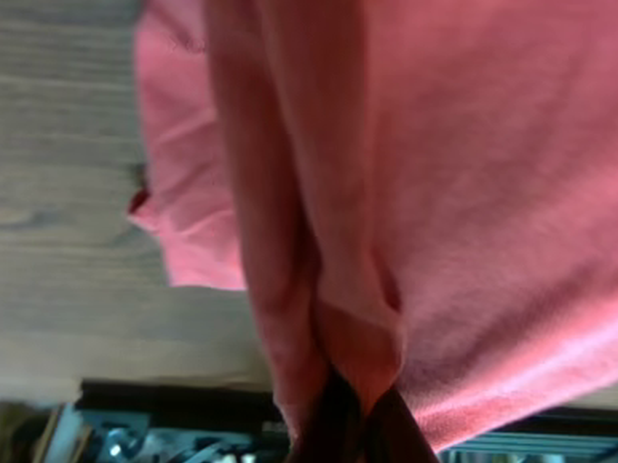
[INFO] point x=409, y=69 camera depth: 11.8 cm
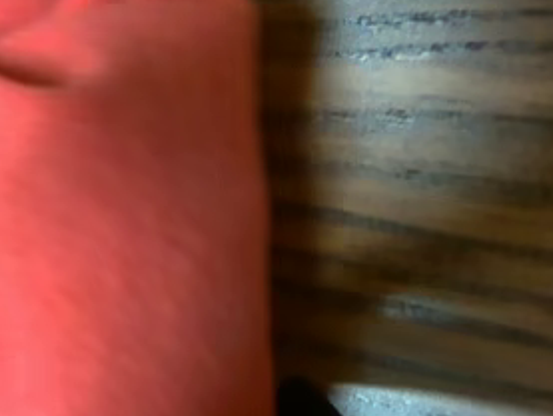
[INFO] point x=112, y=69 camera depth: 8.0 cm
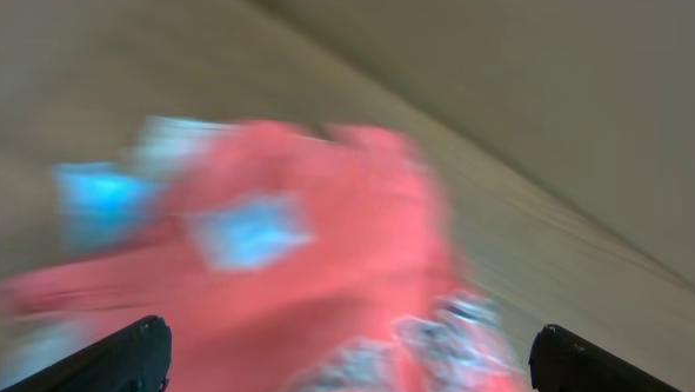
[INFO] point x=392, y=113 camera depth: 45.8 cm
